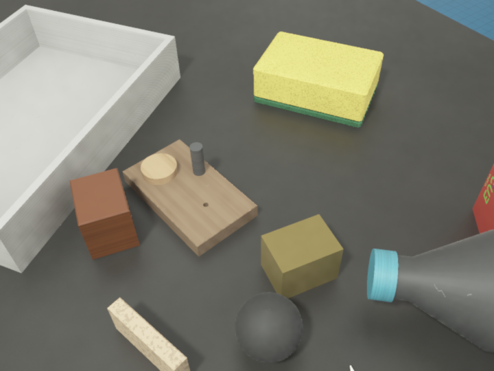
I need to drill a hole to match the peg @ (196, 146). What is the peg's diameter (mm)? Around 10 millimetres.
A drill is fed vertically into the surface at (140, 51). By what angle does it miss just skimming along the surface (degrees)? Around 0°.
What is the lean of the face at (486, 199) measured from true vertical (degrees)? Around 0°.
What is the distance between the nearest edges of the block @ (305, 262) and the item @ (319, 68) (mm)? Around 131 millimetres.
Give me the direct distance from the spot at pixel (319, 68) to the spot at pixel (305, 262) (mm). Around 197 millimetres.
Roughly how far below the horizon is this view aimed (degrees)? Around 48°.
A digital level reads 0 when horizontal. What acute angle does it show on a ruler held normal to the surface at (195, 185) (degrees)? Around 90°.
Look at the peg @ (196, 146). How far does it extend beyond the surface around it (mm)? Around 26 millimetres.
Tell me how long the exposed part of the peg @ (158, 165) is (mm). Around 7 millimetres.
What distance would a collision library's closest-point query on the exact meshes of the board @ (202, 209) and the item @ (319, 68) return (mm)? Around 87 millimetres.
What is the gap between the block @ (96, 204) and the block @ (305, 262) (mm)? Around 87 millimetres.
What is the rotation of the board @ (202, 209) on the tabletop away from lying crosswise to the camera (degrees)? Around 49°.
